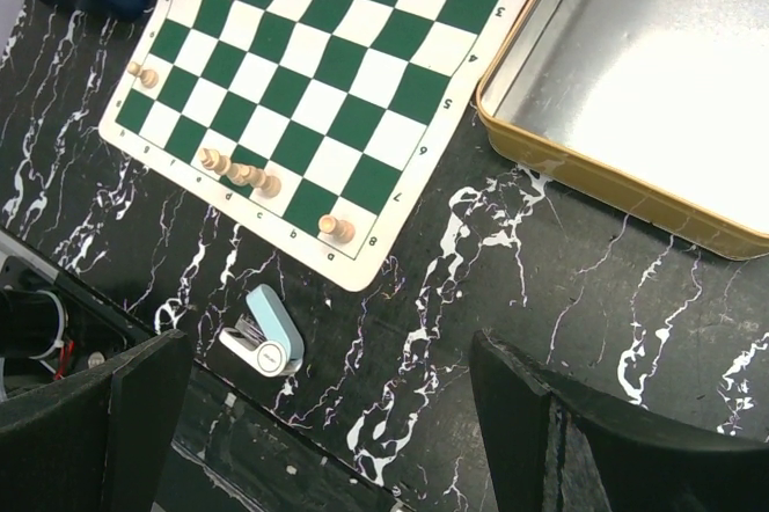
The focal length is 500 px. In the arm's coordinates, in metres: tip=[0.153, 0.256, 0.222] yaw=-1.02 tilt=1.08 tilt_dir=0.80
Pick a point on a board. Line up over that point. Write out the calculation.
Board: pixel (320, 87)
Spot straight below the gripper: (467, 352)
Offset right in the image ≈ -0.106 m
Offset up in the image ≈ 0.212 m
Image right, in the arm's axes = (cos(yaw), sin(yaw)) = (cos(-1.02), sin(-1.02)) = (0.523, -0.852)
Image up, in the arm's axes = (-sin(yaw), cos(yaw)) = (0.852, 0.523)
Move = offset right × image right + offset up × image up = -0.106 × (0.523, -0.852) + 0.212 × (0.852, 0.523) = (0.125, 0.201) m
Target = tip + move = (0.153, 0.256) + (0.125, 0.201) = (0.278, 0.457) m
Length of the move = √(0.125² + 0.201²) = 0.237 m
Lined up already (within 0.02 m)? 0.237 ≥ 0.02, so no
